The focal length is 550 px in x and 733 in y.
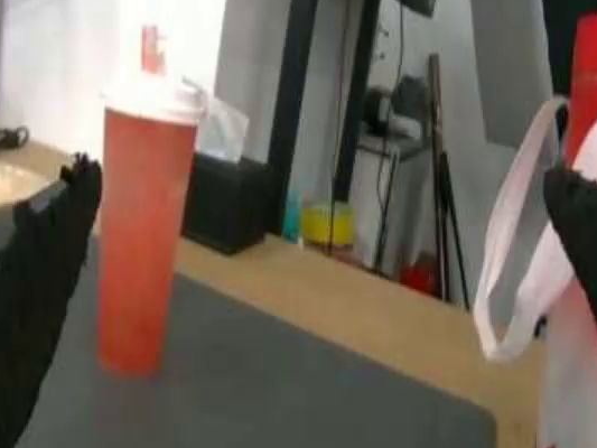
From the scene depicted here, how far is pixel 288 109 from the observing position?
41.11 inches

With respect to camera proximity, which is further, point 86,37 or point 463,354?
point 86,37

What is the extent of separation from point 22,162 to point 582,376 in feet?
3.05

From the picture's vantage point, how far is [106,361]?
0.48m

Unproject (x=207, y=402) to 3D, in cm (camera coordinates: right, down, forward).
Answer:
(-8.5, 12.3, 51.0)

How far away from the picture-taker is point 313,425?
0.52m

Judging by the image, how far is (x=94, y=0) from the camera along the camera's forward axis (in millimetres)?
1025

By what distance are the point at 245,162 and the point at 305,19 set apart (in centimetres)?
28.6

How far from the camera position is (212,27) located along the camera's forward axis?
0.94 metres

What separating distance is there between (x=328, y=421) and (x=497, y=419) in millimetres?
210

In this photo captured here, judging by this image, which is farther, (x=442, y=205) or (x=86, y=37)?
(x=442, y=205)

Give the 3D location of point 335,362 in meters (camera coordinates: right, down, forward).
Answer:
(0.041, 0.116, 0.623)

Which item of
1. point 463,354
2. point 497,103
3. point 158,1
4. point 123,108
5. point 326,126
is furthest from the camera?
point 497,103

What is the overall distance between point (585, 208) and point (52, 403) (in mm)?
446

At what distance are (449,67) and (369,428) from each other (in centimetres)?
250.6

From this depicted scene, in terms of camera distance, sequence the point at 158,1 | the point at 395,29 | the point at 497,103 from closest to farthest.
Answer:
the point at 158,1 → the point at 497,103 → the point at 395,29

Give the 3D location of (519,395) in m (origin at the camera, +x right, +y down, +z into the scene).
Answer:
(0.266, 0.155, 0.673)

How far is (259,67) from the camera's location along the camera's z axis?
1073mm

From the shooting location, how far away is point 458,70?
9.193 feet

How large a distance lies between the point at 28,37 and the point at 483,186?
2.32 metres

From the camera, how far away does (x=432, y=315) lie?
2.696 ft

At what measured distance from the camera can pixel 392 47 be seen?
2.75 m

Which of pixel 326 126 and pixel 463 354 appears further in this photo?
pixel 326 126
